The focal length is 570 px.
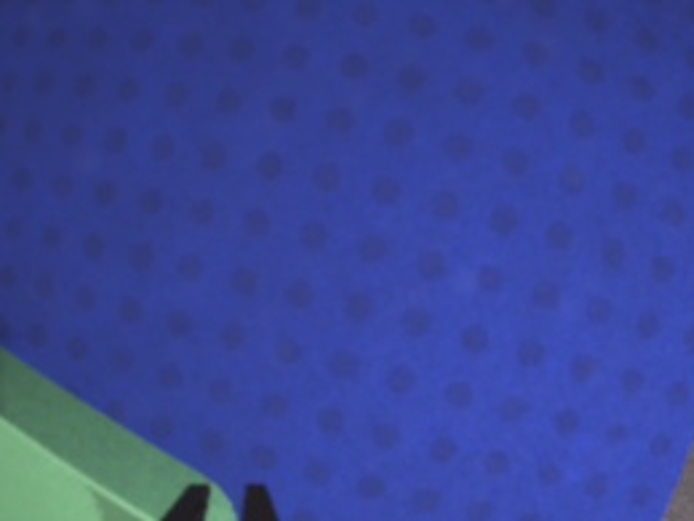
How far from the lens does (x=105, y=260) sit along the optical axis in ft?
1.01

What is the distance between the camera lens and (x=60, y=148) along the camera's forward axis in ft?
1.02

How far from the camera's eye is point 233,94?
11.88 inches

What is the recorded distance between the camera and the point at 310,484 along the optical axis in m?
0.30

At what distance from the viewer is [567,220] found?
0.29 meters

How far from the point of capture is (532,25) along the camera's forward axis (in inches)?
11.30

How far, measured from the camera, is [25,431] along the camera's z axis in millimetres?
248

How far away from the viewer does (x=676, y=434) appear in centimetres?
27.9
